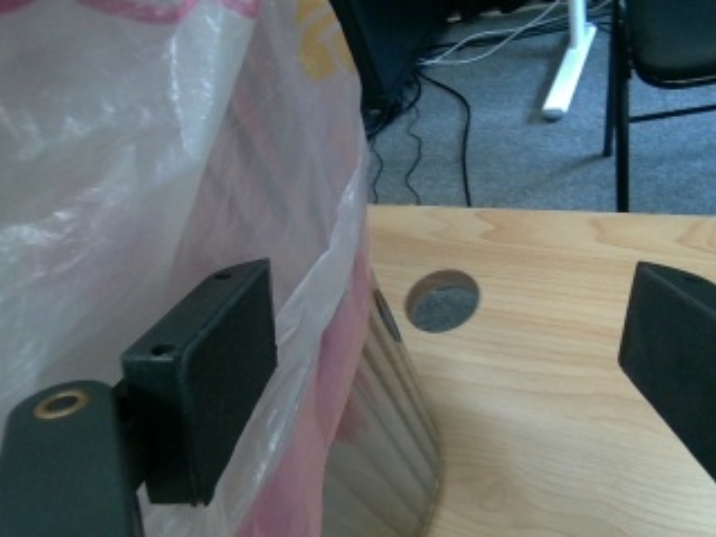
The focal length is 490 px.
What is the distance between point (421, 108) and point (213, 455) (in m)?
1.70

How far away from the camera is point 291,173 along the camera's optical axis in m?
0.12

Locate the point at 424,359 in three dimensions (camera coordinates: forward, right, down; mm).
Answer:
(288, 40, 54)

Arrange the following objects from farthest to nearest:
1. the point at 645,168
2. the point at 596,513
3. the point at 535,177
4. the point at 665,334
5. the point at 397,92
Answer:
the point at 397,92
the point at 535,177
the point at 645,168
the point at 596,513
the point at 665,334

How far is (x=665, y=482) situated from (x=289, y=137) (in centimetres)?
21.2

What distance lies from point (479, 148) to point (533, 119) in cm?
18.4

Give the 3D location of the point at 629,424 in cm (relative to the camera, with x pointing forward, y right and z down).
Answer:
(22.1, 13.0, 7.4)

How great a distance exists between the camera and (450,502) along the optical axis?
0.23 meters

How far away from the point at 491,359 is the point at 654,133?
46.57 inches

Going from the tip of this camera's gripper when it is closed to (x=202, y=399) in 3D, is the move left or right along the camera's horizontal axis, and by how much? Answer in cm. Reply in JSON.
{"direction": "left", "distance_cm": 4.0}

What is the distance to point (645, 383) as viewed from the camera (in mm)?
87

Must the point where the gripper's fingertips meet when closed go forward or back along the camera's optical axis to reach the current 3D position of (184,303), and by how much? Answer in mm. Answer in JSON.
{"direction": "back", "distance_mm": 30}

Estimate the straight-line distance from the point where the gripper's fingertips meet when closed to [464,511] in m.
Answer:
0.16

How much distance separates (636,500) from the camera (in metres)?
0.20

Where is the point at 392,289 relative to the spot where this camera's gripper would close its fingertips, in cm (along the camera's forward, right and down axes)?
(22.4, 0.6, 0.8)

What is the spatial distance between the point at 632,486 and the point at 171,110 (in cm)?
22.9

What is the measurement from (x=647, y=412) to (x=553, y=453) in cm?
4.9

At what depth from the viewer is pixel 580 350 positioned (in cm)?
25.4

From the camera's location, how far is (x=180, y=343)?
2.67 inches

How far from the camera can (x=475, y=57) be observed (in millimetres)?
1748

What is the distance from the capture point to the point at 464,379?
270 millimetres

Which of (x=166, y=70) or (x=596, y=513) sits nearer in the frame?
(x=166, y=70)

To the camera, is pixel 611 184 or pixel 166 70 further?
pixel 611 184

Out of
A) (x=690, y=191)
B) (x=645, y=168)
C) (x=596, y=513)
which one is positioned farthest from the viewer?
(x=645, y=168)

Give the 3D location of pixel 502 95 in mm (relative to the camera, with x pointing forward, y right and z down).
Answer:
(1525, 465, -558)

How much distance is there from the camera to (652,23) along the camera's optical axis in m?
0.71
